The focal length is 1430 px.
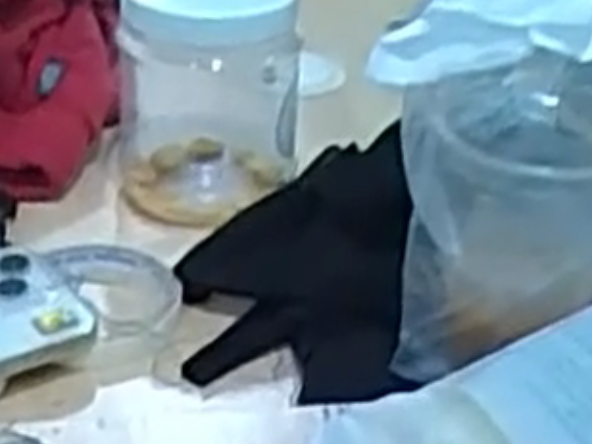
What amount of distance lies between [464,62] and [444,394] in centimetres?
13.4

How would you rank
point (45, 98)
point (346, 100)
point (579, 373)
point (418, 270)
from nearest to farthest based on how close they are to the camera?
point (579, 373)
point (418, 270)
point (45, 98)
point (346, 100)

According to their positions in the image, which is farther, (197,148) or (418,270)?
(197,148)

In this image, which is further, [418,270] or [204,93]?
[204,93]

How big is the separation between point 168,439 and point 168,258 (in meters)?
0.18

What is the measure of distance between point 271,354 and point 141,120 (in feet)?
0.74

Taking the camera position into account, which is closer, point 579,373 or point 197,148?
point 579,373

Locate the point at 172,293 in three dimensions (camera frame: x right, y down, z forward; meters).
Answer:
(-0.060, 0.034, 0.698)

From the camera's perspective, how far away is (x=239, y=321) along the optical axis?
686 mm

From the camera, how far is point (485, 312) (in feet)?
1.98

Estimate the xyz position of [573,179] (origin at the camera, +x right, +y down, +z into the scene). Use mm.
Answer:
(112, -17, 573)

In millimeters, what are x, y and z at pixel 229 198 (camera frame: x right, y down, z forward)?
(-36, -12, 775)

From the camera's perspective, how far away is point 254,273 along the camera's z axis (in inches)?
27.41

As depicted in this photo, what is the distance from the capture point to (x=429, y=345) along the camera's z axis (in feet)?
2.08

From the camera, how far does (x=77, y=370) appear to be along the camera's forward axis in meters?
0.65

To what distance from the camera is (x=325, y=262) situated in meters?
0.69

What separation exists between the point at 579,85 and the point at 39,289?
26.9cm

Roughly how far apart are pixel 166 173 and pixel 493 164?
10.61 inches

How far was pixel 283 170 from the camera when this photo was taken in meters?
0.79

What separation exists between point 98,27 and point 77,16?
0.057 feet

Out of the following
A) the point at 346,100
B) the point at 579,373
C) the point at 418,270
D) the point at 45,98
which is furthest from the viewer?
the point at 346,100

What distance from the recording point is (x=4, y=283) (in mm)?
670

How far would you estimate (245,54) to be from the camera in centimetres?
72.3
